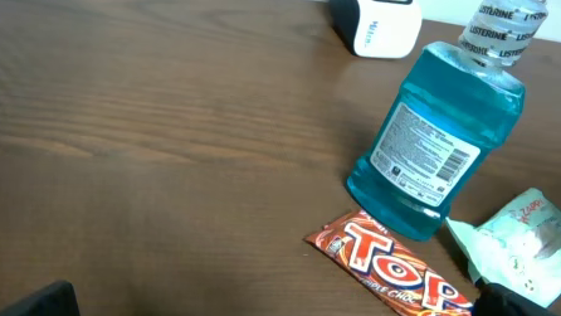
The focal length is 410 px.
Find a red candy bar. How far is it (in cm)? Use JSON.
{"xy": [352, 241], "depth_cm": 27.3}
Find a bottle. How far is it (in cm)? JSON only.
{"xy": [455, 110], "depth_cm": 24.1}
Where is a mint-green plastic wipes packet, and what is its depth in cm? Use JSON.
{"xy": [528, 249], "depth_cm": 29.0}
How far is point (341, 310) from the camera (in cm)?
25.3
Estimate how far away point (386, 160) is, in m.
0.29
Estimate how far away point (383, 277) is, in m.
0.26
